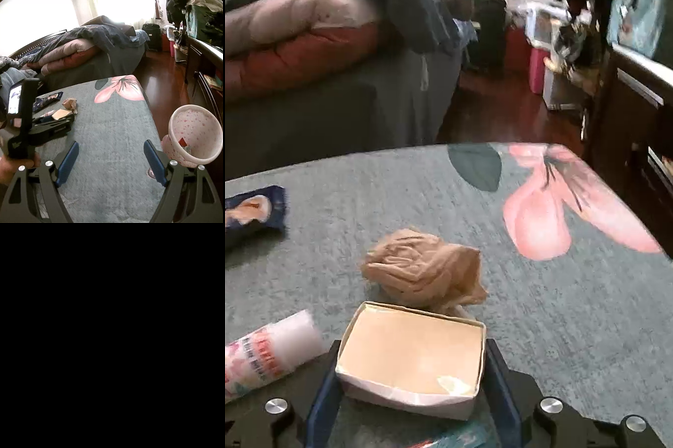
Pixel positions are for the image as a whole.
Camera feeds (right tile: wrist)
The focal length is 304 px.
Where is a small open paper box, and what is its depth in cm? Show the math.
Pixel: (412, 360)
Opposite edges: (339, 347), (482, 373)
Span in the image = √((482 − 339)² + (373 − 347)²) = 145 px
Actual span ≈ 5.2 cm
Distance = focal length × actual span ÷ span in the image = 304 × 5.2 ÷ 145 = 10.9 cm
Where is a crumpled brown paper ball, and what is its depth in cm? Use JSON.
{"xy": [422, 271], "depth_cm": 11.9}
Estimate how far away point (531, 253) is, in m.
0.17
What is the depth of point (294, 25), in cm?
29.1
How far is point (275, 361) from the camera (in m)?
0.11
